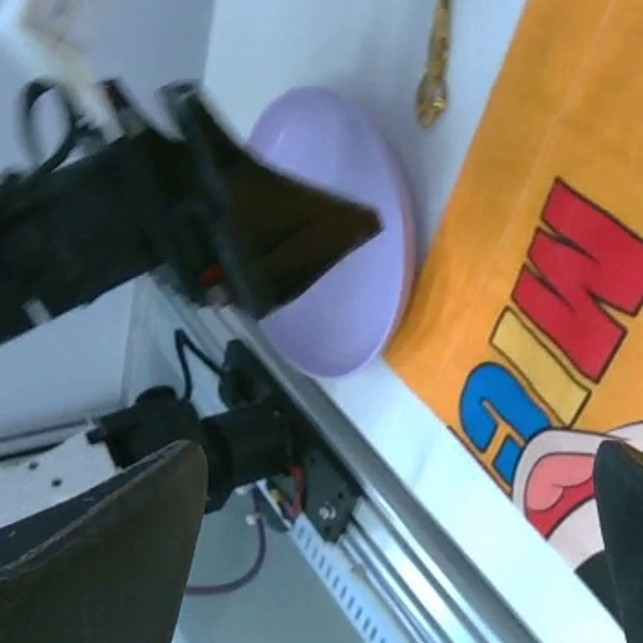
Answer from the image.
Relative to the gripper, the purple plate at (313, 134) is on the left.
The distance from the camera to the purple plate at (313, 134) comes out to 20 in.
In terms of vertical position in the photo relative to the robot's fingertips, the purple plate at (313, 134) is further up.
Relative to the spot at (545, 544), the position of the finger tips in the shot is higher.
